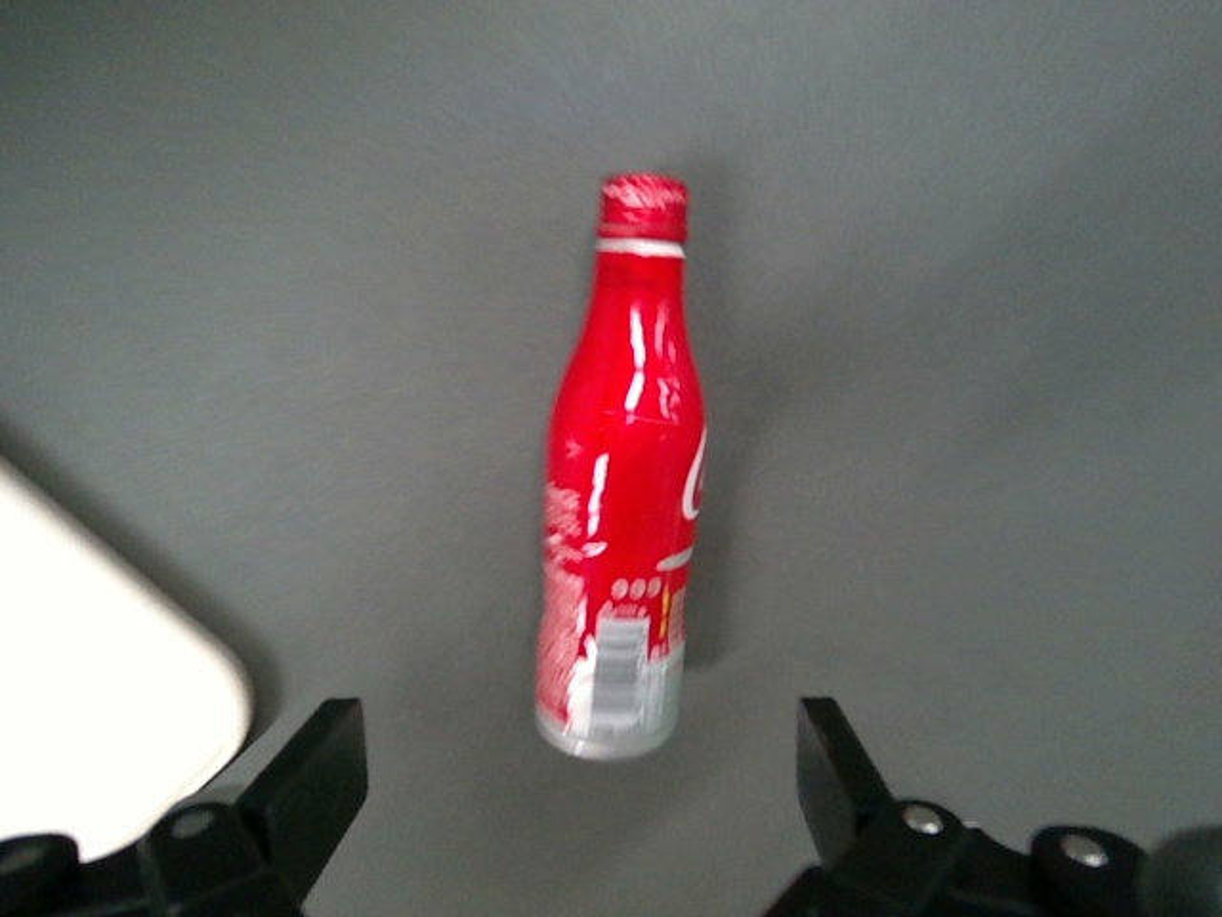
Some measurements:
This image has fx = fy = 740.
**Could you tell me the width of the coke bottle located at [621, 497], in cm?**
Roughly 4.5cm

**How long is the coke bottle located at [621, 497] physically, in cm?**
Roughly 16.8cm

**Not the pixel distance, the real one: how far is the coke bottle located at [621, 497] from the tray located at [94, 660], in cm?**
Roughly 22.4cm

